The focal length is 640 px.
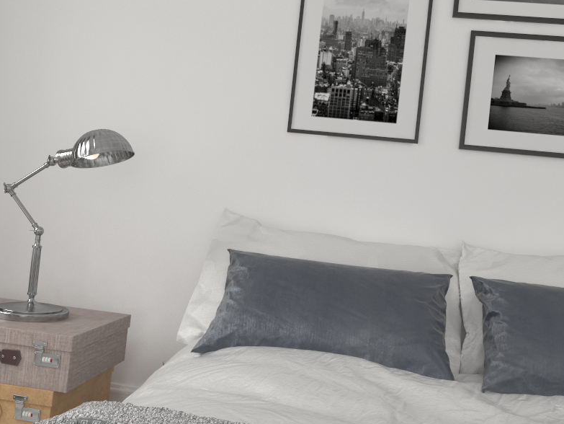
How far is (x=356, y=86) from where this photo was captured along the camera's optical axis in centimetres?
267

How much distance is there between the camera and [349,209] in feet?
8.75

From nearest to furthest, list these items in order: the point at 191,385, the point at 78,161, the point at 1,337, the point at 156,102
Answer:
the point at 191,385 → the point at 1,337 → the point at 78,161 → the point at 156,102

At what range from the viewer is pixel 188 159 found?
2.76m

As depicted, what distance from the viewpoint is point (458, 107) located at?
103 inches

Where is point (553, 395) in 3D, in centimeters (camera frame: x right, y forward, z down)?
(81, 189, 54)

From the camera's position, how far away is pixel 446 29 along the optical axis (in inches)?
103

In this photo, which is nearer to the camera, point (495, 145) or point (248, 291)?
point (248, 291)

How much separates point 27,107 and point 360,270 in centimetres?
170

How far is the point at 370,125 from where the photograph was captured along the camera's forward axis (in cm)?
266

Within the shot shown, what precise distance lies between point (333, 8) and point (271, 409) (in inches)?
69.9

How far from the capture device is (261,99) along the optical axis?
273cm

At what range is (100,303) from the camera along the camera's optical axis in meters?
2.80

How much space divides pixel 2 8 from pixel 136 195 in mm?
1059

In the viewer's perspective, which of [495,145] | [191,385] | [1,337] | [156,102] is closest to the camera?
[191,385]

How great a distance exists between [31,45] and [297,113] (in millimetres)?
1243

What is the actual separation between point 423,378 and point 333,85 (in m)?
1.31

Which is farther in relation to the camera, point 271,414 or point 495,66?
point 495,66

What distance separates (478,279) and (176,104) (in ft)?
4.75

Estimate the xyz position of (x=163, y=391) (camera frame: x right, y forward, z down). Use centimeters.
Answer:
(-31, 167, 47)

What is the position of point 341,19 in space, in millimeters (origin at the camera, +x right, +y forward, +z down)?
(248, 2679, -806)

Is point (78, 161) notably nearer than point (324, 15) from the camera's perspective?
Yes

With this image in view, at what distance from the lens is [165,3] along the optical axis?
279cm
